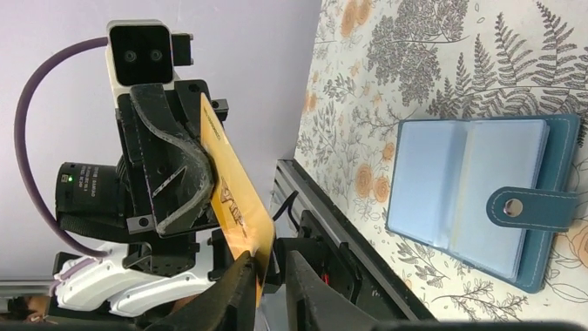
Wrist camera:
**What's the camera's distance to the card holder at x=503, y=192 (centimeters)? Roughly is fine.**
It's roughly 19 cm from the lens.

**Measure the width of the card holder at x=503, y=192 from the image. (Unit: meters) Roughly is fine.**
About 0.10 m.

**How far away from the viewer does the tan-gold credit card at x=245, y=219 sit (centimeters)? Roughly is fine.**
Somewhere near 15 cm.

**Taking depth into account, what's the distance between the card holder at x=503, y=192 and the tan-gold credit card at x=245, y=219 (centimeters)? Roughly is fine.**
They're about 14 cm apart.

